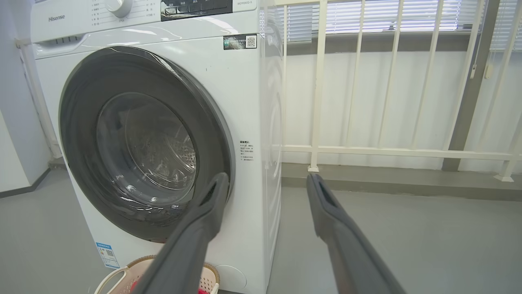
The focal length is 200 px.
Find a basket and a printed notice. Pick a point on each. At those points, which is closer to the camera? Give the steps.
Basket: pixel (133, 270), depth ≈ 58.6 cm
Printed notice: pixel (245, 146), depth ≈ 44.9 cm
Compare the depths: 44.9 < 58.6
Answer: printed notice
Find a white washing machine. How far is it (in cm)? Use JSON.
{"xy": [160, 67], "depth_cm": 38.2}
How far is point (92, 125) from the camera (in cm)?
51.1
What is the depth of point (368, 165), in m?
1.462
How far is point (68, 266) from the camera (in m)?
0.756
